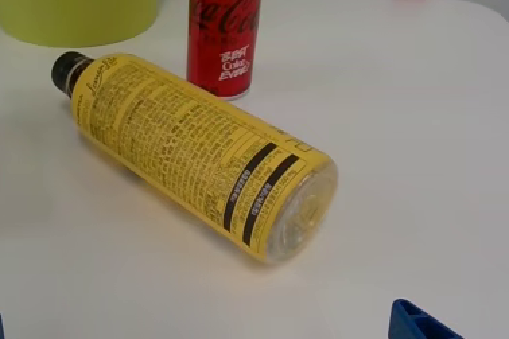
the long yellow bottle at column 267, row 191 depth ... 247 mm.
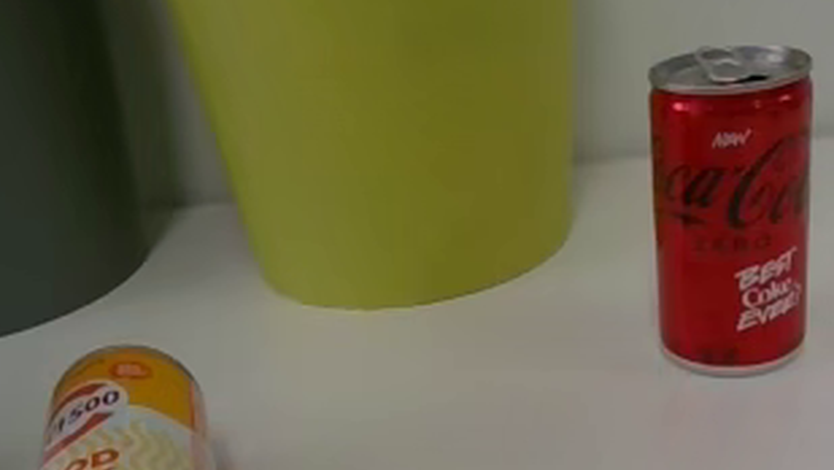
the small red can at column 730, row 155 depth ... 335 mm.
